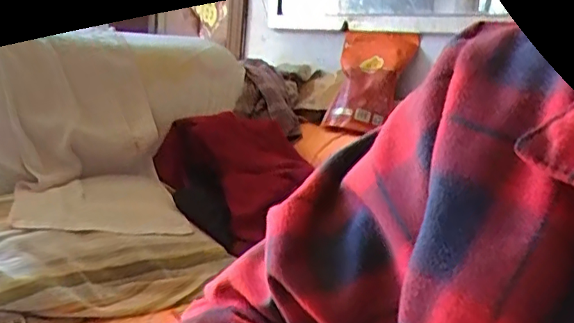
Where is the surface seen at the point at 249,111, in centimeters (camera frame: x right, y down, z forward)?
(-9.1, -11.9, 130.1)

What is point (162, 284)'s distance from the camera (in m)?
0.893

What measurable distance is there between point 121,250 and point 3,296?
0.649 feet

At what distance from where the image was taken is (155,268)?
2.989 feet

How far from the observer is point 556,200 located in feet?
0.691

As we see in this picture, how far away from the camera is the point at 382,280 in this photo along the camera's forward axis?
262mm

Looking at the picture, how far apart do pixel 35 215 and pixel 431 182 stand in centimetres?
79.9

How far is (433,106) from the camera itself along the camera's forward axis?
25.4 centimetres

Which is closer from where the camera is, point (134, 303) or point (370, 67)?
point (134, 303)

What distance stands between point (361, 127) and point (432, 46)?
0.900 ft

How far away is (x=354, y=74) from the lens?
1.307 m

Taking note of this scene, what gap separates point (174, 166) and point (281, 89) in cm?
43.6

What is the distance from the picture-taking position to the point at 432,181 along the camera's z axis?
238mm

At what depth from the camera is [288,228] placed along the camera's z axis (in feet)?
0.936

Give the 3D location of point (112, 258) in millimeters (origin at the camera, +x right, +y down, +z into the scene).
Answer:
(-281, 157, 876)

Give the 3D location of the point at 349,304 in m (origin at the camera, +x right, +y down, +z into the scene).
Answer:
(0.030, 0.068, 0.260)

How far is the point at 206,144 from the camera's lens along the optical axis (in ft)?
3.892

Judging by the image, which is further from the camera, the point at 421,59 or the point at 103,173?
the point at 421,59

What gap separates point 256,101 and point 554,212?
1.142 m

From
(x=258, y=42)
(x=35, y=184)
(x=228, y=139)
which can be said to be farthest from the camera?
(x=258, y=42)

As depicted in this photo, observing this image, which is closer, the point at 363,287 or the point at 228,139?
the point at 363,287

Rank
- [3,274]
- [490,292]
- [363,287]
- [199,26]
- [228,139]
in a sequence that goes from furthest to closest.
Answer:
[199,26]
[228,139]
[3,274]
[363,287]
[490,292]

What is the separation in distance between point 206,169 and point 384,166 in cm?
92.2
